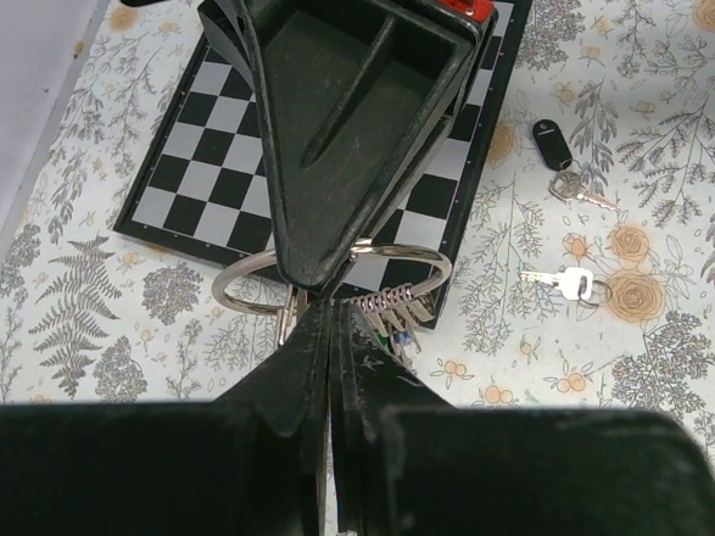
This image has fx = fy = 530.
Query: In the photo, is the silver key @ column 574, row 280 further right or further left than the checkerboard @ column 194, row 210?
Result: right
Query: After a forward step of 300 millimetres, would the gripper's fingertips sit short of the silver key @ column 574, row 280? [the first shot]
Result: No
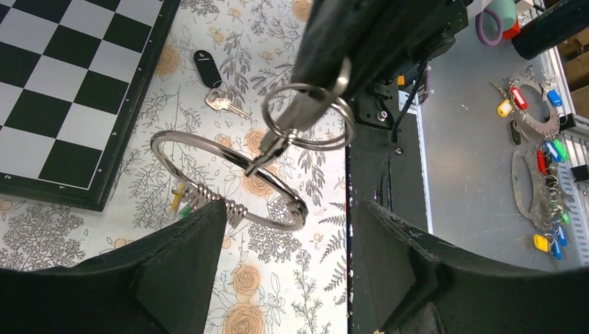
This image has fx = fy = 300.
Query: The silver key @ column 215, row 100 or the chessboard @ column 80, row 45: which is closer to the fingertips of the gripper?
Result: silver key
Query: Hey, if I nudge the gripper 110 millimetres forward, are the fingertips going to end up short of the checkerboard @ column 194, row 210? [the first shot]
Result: Yes
